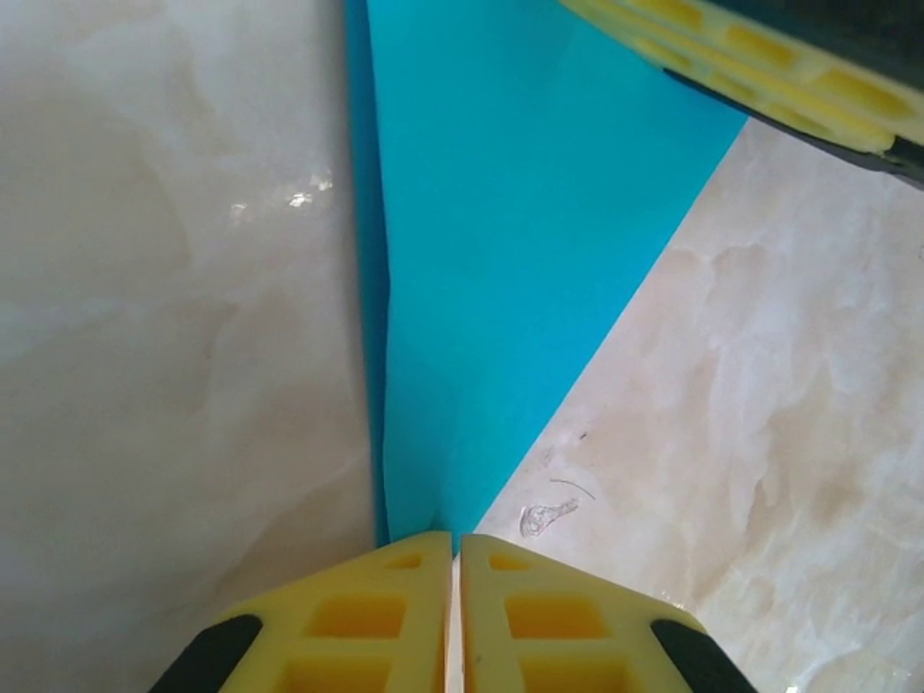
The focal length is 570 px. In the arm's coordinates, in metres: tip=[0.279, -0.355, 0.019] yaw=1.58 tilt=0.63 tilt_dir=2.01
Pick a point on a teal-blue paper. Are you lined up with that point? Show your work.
Teal-blue paper: at (546, 159)
Going straight down, the gripper lands at: (444, 547)
Offset right in the image ≈ 0.019 m
Offset up in the image ≈ 0.064 m
Image right, in the arm's axes = (cos(yaw), sin(yaw)) = (cos(1.58), sin(1.58)) = (-0.009, 1.000)
Image up, in the arm's axes = (-sin(yaw), cos(yaw)) = (-1.000, -0.009)
Move = offset right * image right + offset up * image up = 0.019 * (-0.009, 1.000) + 0.064 * (-1.000, -0.009) = (-0.064, 0.018) m
New position = tip + move = (0.279, -0.355) + (-0.064, 0.018) = (0.215, -0.337) m
Length of the move = sqrt((-0.064)^2 + 0.018^2) = 0.066 m
Lined up (within 0.02 m)? 0.066 >= 0.02, so no
